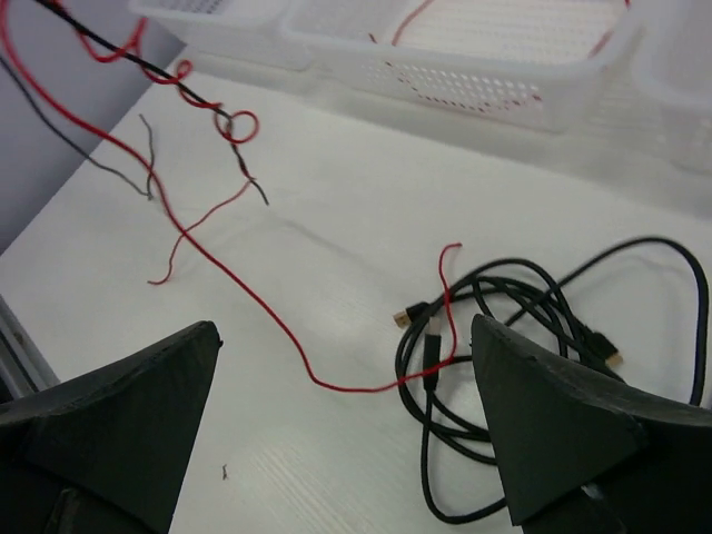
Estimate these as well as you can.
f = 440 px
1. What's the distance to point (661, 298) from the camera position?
Around 310 mm.
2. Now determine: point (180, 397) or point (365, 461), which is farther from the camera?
Point (365, 461).
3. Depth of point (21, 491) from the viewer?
Around 63 mm.
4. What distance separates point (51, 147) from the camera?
Around 707 mm.
